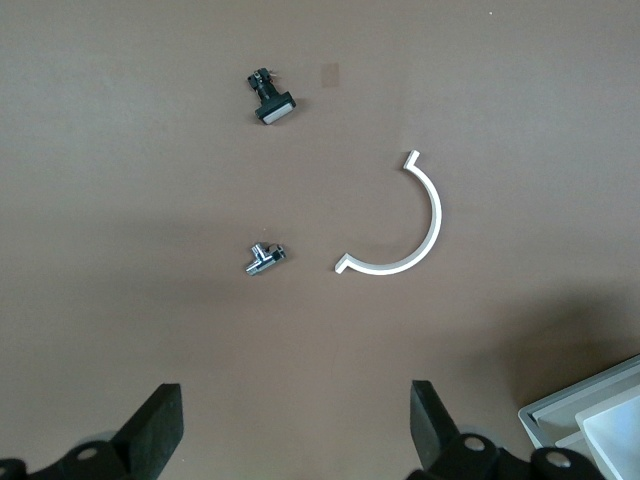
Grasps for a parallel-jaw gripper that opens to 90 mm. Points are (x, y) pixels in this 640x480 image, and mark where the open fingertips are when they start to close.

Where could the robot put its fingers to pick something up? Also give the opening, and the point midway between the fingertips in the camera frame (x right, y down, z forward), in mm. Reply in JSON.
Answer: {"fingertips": [[246, 121], [300, 84]], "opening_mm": 85, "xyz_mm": [-65, -183, 503]}

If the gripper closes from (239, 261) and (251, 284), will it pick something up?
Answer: No

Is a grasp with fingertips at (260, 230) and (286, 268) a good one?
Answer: Yes

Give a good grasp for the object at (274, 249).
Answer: [[252, 237], [273, 270]]

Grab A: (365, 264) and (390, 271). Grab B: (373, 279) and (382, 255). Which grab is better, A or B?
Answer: B

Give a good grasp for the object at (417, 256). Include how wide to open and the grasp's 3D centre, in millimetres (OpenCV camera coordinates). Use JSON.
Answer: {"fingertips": [[415, 238], [434, 250]], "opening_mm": 33, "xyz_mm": [142, 0, 542]}

